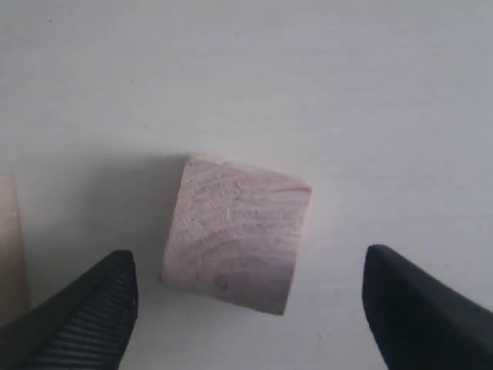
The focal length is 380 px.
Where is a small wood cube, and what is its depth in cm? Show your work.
Position in the image: (235, 243)
Opposite edges: (219, 300), (251, 167)
Size in the image = √((251 − 219)² + (300 − 167)²) = 137 px
Actual size ≈ 4.1 cm
Distance from the camera = focal length × actual size / size in the image = 380 × 4.1 / 137 = 11.4 cm
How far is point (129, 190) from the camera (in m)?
0.158
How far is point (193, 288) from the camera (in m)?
0.116
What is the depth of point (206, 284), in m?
0.116
